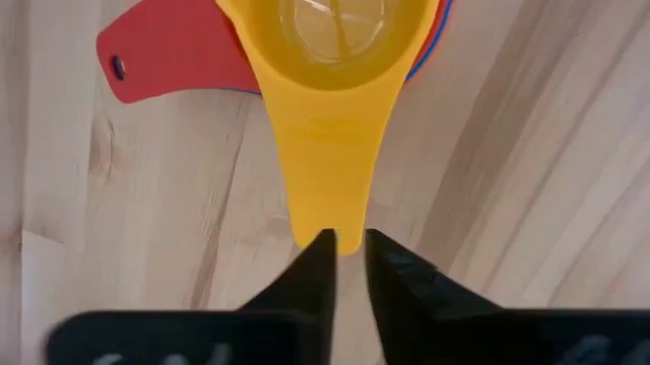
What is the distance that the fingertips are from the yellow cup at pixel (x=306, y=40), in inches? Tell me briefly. 2.7 in away.
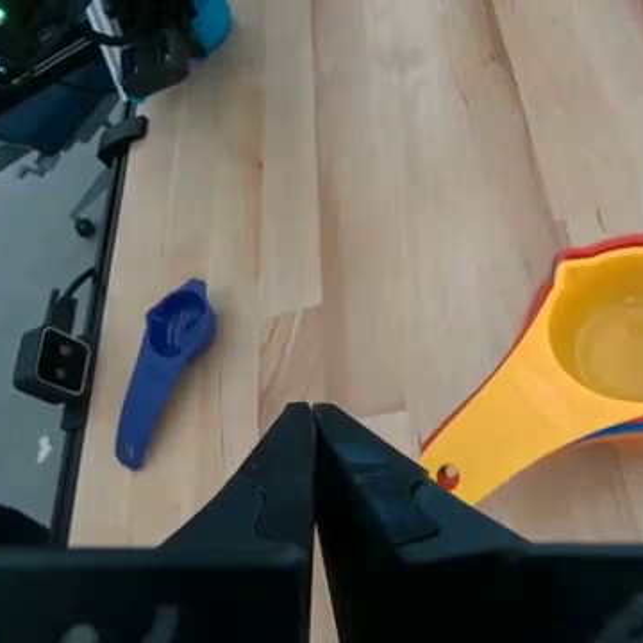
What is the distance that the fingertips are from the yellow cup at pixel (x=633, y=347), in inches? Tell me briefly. 7.3 in away.
